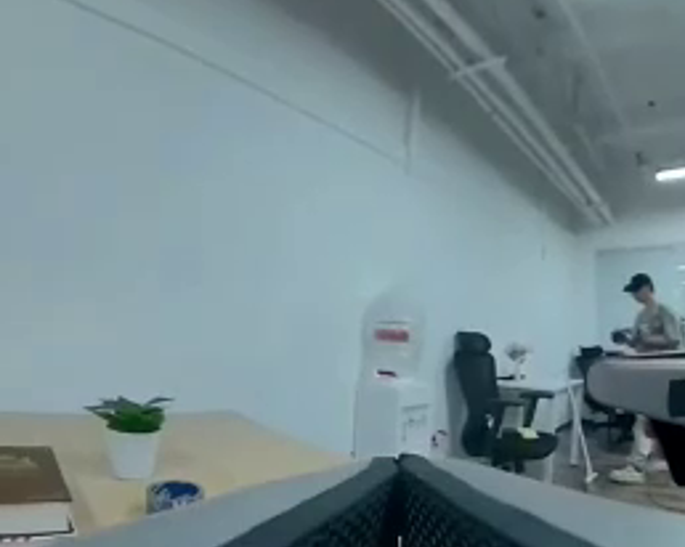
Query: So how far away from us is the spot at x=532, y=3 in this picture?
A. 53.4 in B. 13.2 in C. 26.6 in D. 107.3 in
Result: D
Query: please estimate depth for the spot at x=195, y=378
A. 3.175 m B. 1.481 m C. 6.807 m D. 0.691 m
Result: B
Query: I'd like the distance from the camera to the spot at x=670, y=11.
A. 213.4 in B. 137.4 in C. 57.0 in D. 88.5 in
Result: D
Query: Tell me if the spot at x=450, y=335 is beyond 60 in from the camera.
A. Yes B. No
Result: A
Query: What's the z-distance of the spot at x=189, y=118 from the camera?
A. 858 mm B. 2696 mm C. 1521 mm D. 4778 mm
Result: C
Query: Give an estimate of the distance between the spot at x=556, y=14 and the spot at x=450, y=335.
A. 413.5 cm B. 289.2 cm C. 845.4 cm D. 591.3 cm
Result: B
